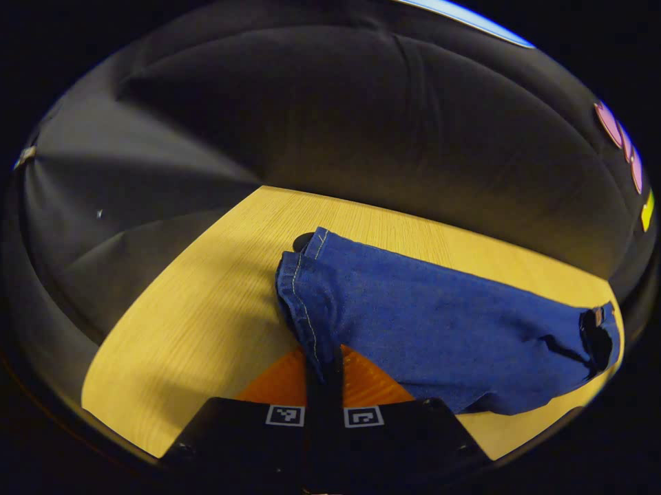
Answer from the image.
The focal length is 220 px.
Tell me the distance from the viewpoint to the point at <383, 111>. Report lengths in inches.
Approximately 7.9 inches
Tell me the distance from the viewpoint to the point at <478, 214>. Report lengths in inches.
Approximately 11.6 inches
Tell me the distance from the viewpoint to the point at <244, 91>. Report lengths in inches.
Approximately 7.6 inches
Tell me the distance from the viewpoint to the point at <321, 172>. Report lengths in inches.
Approximately 12.1 inches
Tell me the distance from the viewpoint to the point at <247, 115>. Report lengths in inches.
Approximately 9.0 inches
Tell me the distance from the viewpoint to the point at <445, 149>. Report lengths in inches.
Approximately 8.7 inches
What's the distance to the point at <415, 166> from the camera position? Report lengths in inches.
Approximately 10.2 inches
The point at <321, 172> and the point at <247, 115>: distance? Report lengths in inches.
Approximately 5.7 inches
